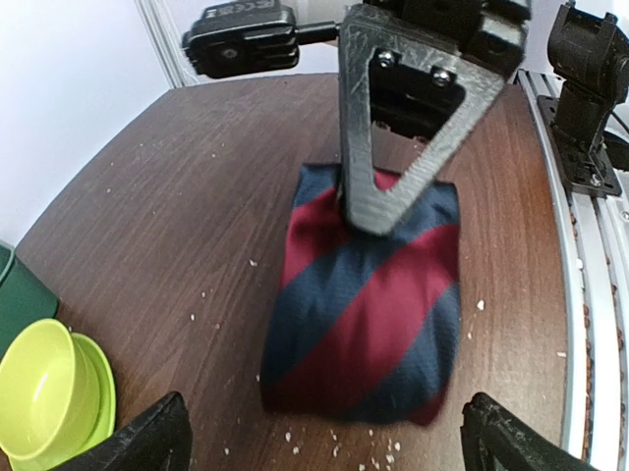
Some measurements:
<question>In terms of distance to the camera, which is greater: point (444, 215) or point (487, 271)?</question>
<answer>point (487, 271)</answer>
<question>What is the Euclidean distance between point (73, 121) and point (487, 271) (centimetres)?</question>
<answer>67.9 cm</answer>
<question>Is point (512, 139) at a shallower depth than point (73, 121)?</question>
<answer>yep</answer>
<question>How far from the camera would you say point (303, 148) is (centimetres)?</question>
<answer>36.5 cm</answer>
<question>What's the distance from my viewpoint to point (248, 117) (centimetres)?</question>
<answer>44.8 cm</answer>
<question>Give me the depth of point (577, 318). Measure in centimetres.</question>
<answer>18.3 cm</answer>
<question>Between point (303, 148) and point (444, 215), what's the distance (centimetres)?</question>
<answer>28.4 cm</answer>
